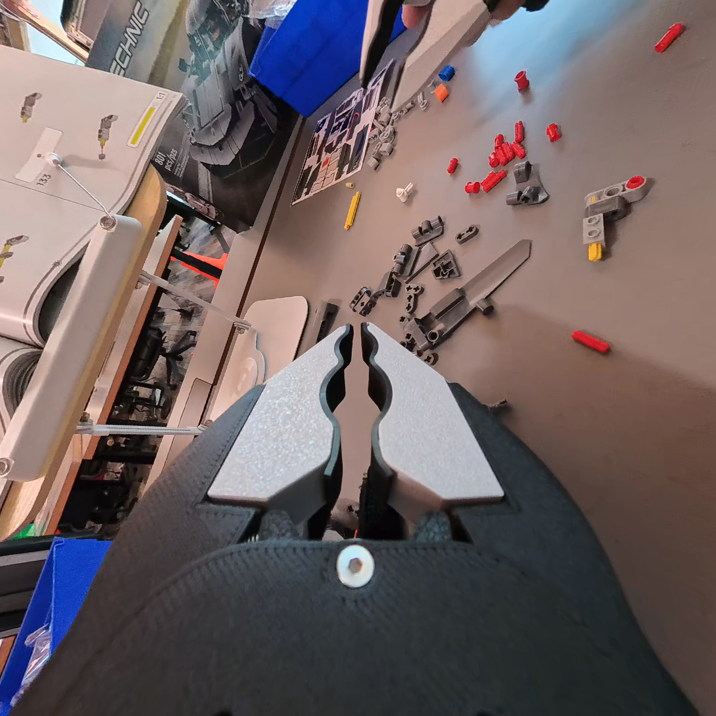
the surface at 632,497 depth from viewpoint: 12 cm
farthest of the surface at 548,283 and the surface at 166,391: the surface at 166,391
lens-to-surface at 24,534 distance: 153 cm
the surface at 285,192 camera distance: 49 cm
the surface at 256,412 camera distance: 8 cm
